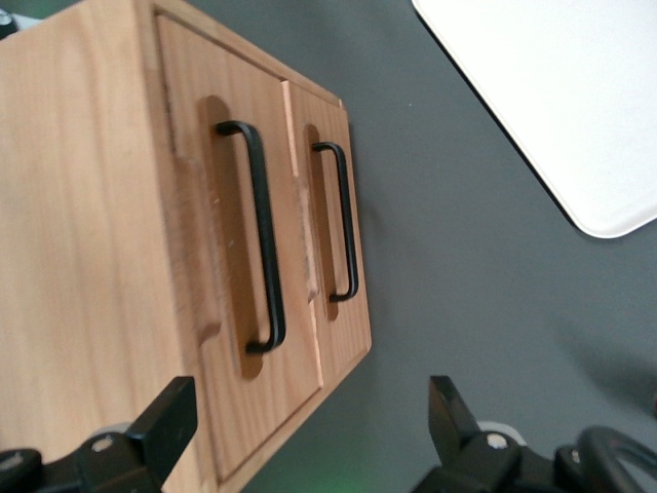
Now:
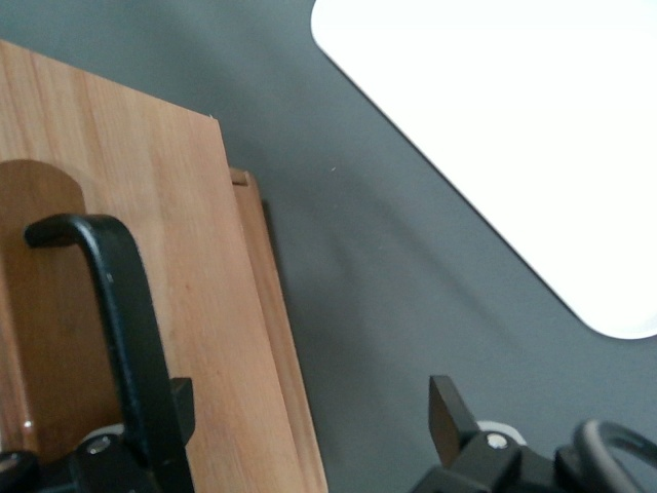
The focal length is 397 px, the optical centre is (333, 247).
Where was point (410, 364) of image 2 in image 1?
[449, 254]
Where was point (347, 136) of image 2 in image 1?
[426, 81]
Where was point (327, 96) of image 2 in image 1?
[415, 48]
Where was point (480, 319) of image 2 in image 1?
[506, 225]
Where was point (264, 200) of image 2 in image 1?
[350, 123]
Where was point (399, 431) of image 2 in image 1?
[433, 303]
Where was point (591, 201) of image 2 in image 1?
[598, 147]
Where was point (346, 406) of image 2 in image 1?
[395, 284]
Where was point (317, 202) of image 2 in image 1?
[395, 130]
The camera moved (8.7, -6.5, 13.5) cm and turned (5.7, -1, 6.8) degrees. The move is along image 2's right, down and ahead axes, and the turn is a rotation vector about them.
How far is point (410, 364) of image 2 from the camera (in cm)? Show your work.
Match in image 1: (449, 254)
Lens distortion: small
Without the rotation = (449, 254) rotated by (-5.7, 1, -6.8) degrees = (460, 279)
Parallax in y = 279 - 364 = -85 px
Pixels from centre = 279 - 247 = 32 px
Depth = (focal length * move down - pixels from centre * move ahead) / parallax = (397 * (-6.5) - 32 * 13.5) / (-85) = (-2580.5 - 432) / (-85) = -3012.5 / (-85) = 35.4 cm
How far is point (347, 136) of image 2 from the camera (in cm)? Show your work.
Match in image 1: (426, 81)
Lens distortion: small
Without the rotation = (426, 81) rotated by (-5.7, 1, -6.8) degrees = (412, 115)
Parallax in x = 412 - 347 = 65 px
Pixels from centre = 412 - 333 = 79 px
Depth = (focal length * move right - pixels from centre * move ahead) / parallax = (397 * 8.7 - 79 * 13.5) / 65 = (3453.9 - 1066.5) / 65 = 2387.4 / 65 = 36.7 cm
